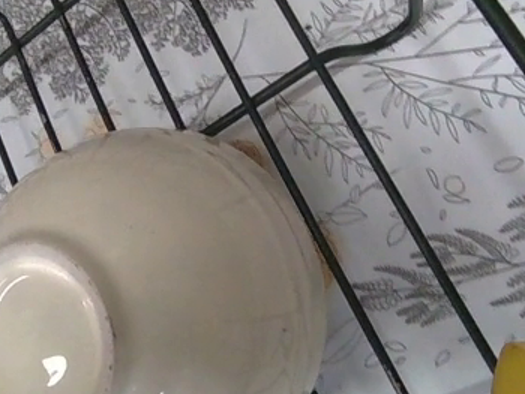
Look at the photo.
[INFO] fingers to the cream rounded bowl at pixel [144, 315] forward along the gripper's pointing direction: 2.5 cm.
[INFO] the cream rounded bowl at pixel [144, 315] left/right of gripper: Left.
